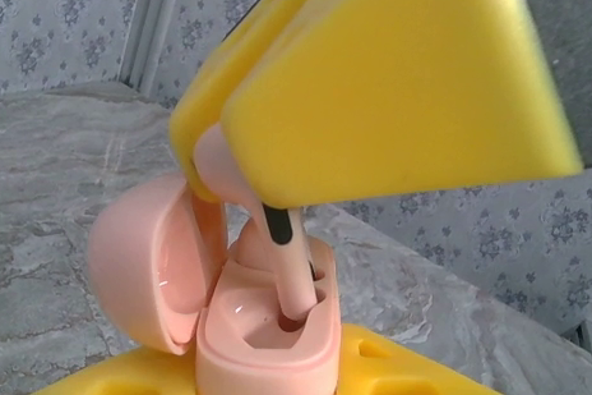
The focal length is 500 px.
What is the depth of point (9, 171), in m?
0.47
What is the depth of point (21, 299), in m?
0.35
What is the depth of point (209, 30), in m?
0.75
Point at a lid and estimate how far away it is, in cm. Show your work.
Position in the image: (156, 252)
Endpoints: (123, 330), (184, 179)
Span in pixels = sqrt((184 - 123)**2 + (330 - 179)**2) = 163 px
Physical span ~ 2.2 cm
Depth = focal length * physical span / span in pixels = 500 * 2.2 / 163 = 6.7 cm
